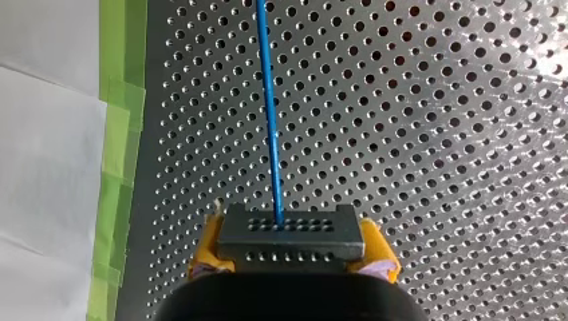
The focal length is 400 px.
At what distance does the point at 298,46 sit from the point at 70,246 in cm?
38.1

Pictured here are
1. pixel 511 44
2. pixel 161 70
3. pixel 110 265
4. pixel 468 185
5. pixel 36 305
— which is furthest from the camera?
pixel 36 305

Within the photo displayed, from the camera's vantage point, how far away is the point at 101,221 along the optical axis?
479 millimetres

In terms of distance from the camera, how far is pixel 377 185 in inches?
15.32

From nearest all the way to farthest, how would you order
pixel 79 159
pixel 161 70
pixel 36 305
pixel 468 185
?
1. pixel 468 185
2. pixel 161 70
3. pixel 79 159
4. pixel 36 305

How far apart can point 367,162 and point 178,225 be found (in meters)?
0.22

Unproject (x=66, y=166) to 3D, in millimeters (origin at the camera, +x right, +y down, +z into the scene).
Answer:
(-252, -6, 467)

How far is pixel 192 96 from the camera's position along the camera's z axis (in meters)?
0.40

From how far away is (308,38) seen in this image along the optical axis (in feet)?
1.17

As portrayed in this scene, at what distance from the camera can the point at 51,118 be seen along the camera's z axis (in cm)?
44.7

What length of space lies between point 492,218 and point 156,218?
13.80 inches

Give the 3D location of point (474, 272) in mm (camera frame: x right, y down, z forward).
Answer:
(187, 99, 400)

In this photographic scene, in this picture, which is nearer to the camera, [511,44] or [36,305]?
[511,44]

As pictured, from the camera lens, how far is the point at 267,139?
1.297ft

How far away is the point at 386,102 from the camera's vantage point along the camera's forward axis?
360mm

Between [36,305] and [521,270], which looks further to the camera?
[36,305]

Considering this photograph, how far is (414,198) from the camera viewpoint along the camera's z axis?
38.6cm

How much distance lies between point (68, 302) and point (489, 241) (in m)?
0.52

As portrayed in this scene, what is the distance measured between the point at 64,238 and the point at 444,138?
45.8cm

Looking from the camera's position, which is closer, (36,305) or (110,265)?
(110,265)

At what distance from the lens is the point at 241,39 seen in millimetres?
367

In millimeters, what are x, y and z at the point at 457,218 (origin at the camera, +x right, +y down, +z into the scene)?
(163, 45, 384)

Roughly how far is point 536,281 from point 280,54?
0.33m
